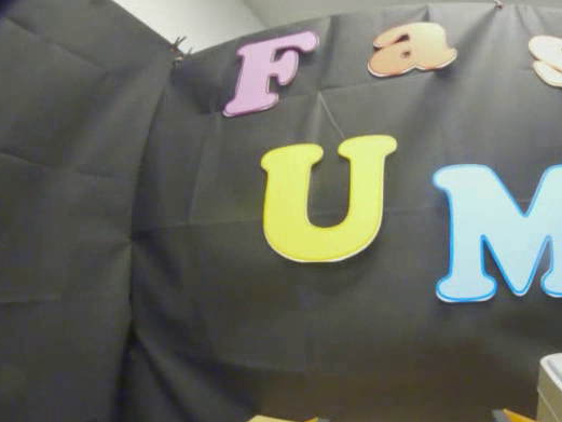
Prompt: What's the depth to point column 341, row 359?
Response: around 72.7 cm

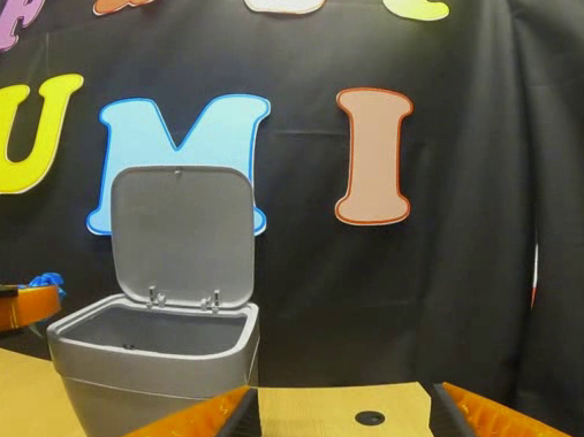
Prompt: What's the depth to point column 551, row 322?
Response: around 55.8 cm

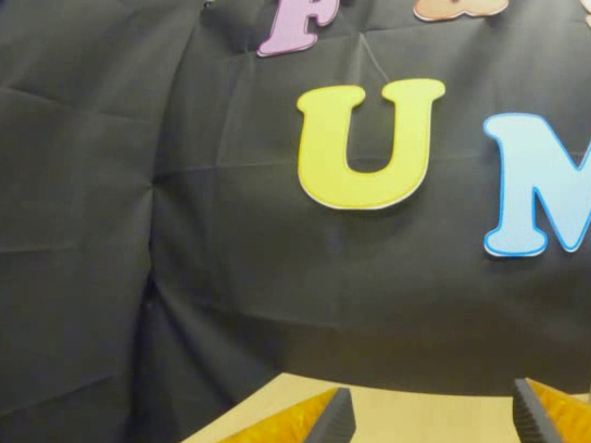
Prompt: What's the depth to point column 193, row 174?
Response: around 102.2 cm

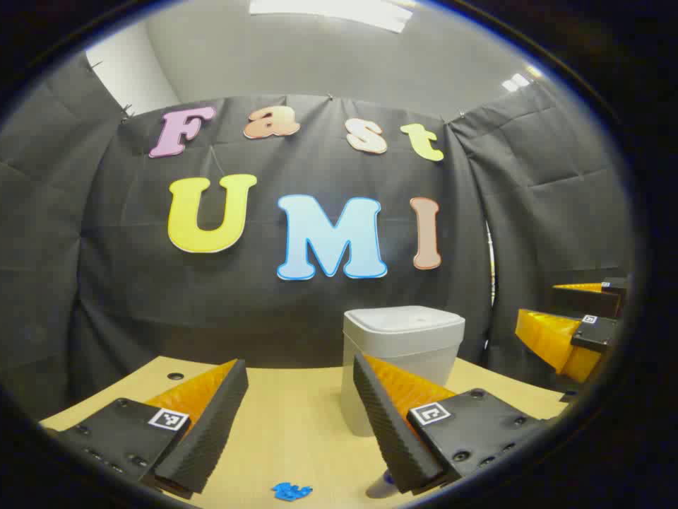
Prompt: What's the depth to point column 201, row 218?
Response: around 71.3 cm

